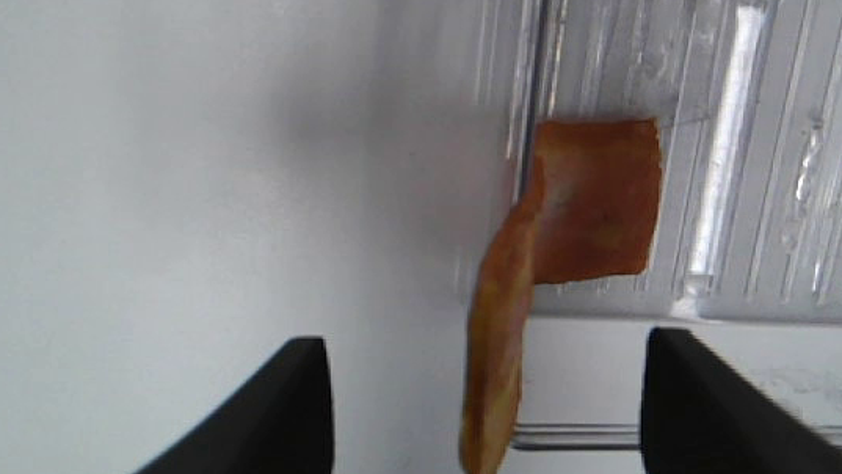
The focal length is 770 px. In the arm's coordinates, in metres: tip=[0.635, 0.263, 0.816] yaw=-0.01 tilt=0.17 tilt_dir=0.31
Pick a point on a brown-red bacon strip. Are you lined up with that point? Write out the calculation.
Brown-red bacon strip: at (590, 198)
Where the gripper would land: (481, 387)
Error right in the image ≈ 0.043 m
Error up in the image ≈ 0.003 m
Image right, in the arm's axes = (cos(yaw), sin(yaw)) = (cos(-0.01), sin(-0.01)) = (1.000, -0.010)
Image up, in the arm's axes = (-sin(yaw), cos(yaw)) = (0.010, 1.000)
Move = error right × image right + error up × image up = 0.043 × (1.000, -0.010) + 0.003 × (0.010, 1.000) = (0.043, 0.003) m
Target = tip + move = (0.635, 0.263) + (0.043, 0.003) = (0.678, 0.266) m
Length of the move = √(0.043² + 0.003²) = 0.043 m
Lined up (within 0.02 m)? 0.043 ≥ 0.02, so no
